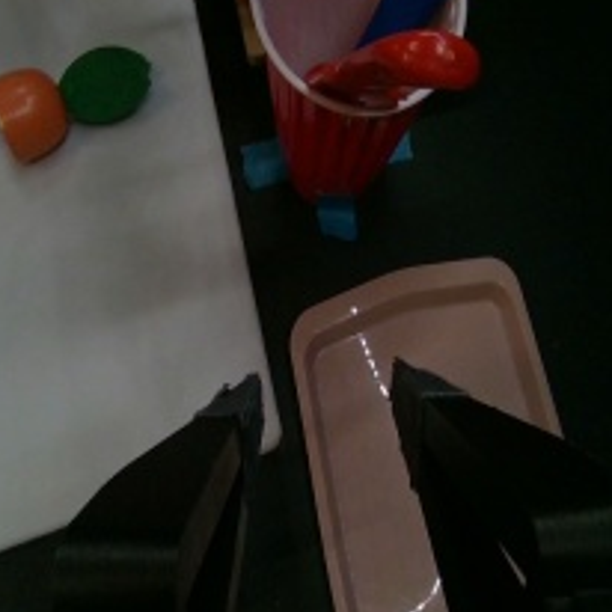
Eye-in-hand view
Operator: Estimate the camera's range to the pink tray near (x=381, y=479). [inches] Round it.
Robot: It's roughly 10 inches from the lens.
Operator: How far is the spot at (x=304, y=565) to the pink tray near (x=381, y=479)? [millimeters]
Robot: Estimated: 54 millimeters.
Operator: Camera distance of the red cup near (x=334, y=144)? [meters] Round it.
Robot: I'd estimate 0.23 meters.
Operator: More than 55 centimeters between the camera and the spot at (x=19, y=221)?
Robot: No
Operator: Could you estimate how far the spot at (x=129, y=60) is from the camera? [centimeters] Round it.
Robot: The camera is 30 centimeters from the spot at (x=129, y=60).
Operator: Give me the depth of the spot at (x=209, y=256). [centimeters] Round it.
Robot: 28 centimeters.
